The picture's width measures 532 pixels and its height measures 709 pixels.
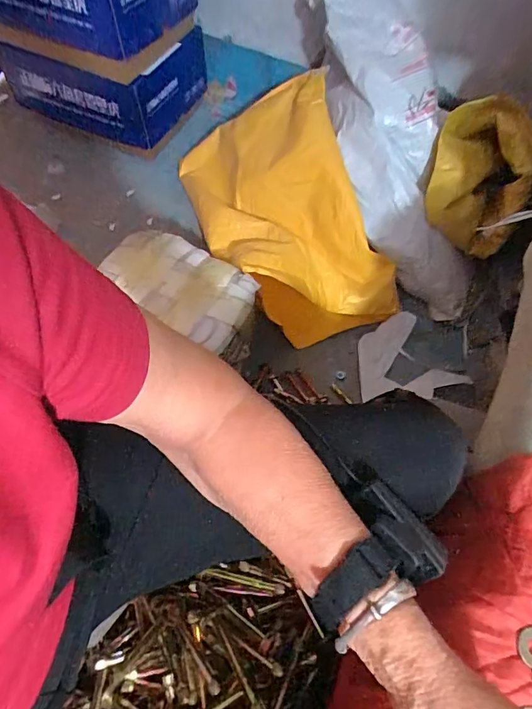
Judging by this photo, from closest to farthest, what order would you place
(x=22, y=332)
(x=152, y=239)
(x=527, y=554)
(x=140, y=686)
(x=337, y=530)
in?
1. (x=22, y=332)
2. (x=337, y=530)
3. (x=527, y=554)
4. (x=140, y=686)
5. (x=152, y=239)

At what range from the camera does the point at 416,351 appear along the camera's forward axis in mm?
916

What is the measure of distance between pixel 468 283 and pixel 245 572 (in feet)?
2.409

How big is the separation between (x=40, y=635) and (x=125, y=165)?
98.6 cm

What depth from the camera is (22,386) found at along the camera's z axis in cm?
18.9

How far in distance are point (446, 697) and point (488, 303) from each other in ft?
2.731

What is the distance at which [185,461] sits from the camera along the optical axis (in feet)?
1.046

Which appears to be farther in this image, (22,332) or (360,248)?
(360,248)

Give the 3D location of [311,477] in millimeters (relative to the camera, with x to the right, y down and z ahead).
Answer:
(30, 82, 288)

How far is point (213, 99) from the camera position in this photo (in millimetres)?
1190

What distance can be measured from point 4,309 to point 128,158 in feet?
3.227

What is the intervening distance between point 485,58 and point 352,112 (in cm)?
32.6

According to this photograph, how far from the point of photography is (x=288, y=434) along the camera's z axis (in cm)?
30.1

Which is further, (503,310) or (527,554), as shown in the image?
(503,310)

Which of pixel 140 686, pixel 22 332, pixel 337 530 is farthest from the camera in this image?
pixel 140 686

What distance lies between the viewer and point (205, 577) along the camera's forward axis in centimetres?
51.5

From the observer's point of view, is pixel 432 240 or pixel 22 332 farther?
pixel 432 240

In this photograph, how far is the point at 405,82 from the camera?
3.125ft

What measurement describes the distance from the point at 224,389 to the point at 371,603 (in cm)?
15.7

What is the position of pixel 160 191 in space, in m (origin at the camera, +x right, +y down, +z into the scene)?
(-0.252, -0.388, 1.032)

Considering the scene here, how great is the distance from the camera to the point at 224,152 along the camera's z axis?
986mm

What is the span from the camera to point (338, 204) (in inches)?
34.28

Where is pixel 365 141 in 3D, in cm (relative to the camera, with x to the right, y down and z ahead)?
(22.8, -48.8, 99.3)
